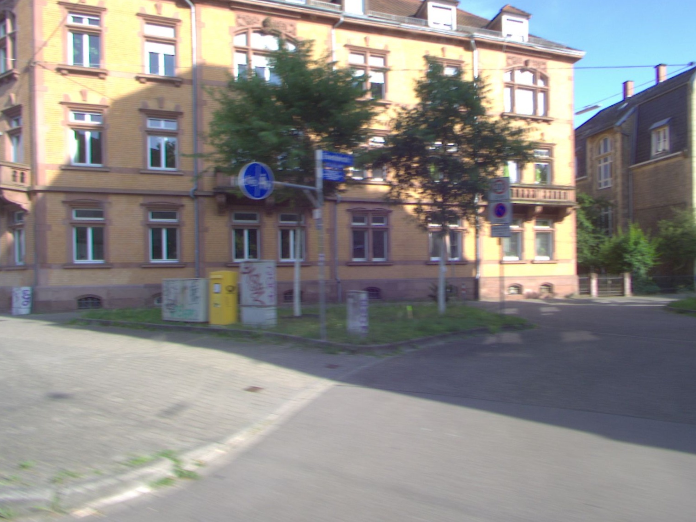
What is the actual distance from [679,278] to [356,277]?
2144 cm

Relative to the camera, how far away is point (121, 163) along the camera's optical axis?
19.1 meters

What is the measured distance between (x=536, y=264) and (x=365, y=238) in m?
9.69

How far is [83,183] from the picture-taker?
61.7 ft

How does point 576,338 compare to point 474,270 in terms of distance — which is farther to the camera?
point 474,270

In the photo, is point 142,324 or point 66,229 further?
point 66,229

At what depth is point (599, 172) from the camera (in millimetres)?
33377

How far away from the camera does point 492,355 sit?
796cm

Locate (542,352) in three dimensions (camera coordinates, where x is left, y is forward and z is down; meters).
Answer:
(-3.66, 8.19, 1.66)

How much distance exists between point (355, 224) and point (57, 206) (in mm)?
12007

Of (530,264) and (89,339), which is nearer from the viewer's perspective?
(89,339)

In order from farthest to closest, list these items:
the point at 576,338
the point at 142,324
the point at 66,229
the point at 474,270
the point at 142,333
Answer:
the point at 474,270
the point at 66,229
the point at 142,324
the point at 142,333
the point at 576,338

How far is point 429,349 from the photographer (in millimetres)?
8525

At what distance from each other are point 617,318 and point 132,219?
18566 millimetres

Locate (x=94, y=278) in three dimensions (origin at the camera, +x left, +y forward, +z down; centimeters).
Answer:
(999, 1881, 68)

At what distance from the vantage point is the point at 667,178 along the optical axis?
28050 mm

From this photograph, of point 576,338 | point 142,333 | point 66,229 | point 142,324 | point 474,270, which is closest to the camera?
point 576,338

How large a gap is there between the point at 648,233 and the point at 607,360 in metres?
27.4

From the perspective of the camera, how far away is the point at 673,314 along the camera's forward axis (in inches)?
585

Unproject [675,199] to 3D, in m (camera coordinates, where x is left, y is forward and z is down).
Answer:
(-21.03, 27.44, -3.78)

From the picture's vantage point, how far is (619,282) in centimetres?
2582

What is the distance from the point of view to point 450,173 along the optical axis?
40.4ft

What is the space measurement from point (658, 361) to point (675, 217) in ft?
84.9
